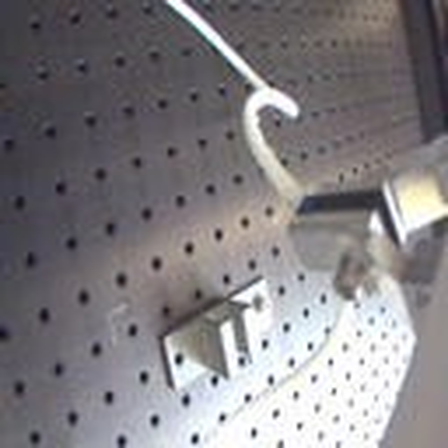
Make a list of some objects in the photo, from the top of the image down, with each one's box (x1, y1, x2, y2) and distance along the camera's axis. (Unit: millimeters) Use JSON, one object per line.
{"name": "white cable", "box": [164, 0, 270, 88], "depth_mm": 257}
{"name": "metal bracket", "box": [161, 280, 273, 388], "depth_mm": 225}

